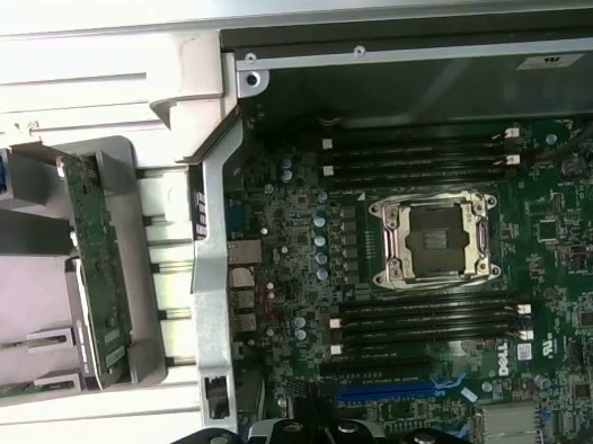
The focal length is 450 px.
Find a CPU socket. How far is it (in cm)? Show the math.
Location: (437, 248)
Edges: (383, 243), (489, 237)
Size in pixels = √((489 − 383)² + (243 − 237)²) = 106 px
Actual size ≈ 8.4 cm
Distance from the camera = focal length × actual size / size in pixels = 450 × 8.4 / 106 = 35.7 cm
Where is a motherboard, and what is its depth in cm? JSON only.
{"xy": [419, 271], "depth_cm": 35.0}
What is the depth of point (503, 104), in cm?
31.6
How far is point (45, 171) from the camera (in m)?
0.359
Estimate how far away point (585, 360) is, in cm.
35.5
